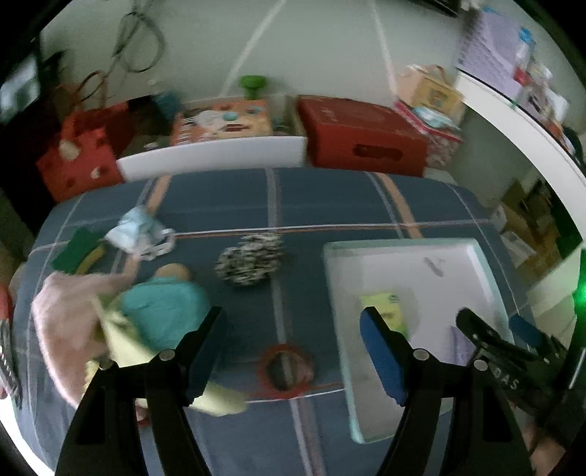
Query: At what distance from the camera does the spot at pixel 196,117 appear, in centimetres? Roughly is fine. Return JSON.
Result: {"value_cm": 44}
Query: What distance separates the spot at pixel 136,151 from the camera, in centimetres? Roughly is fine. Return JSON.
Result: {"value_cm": 37}
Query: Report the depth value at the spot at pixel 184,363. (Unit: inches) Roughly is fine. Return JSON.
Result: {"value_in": 3}
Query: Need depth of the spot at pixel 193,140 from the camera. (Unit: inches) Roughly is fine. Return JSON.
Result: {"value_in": 16}
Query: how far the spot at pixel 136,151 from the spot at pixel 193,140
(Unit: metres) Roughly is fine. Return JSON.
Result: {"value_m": 0.14}
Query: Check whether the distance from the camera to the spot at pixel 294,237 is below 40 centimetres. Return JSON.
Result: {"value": true}
